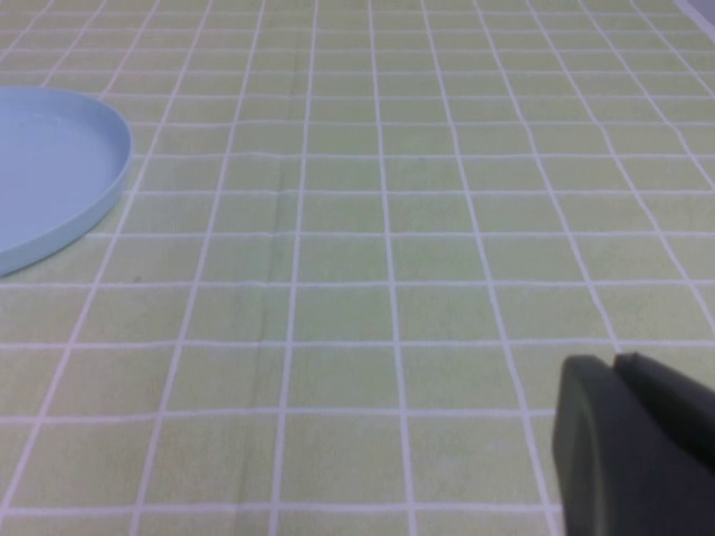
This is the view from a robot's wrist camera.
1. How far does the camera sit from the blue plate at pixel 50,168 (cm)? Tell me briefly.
About 41.3 centimetres.
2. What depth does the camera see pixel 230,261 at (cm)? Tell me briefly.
Maybe 35.2 centimetres.
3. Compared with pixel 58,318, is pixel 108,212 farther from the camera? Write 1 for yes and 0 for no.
1
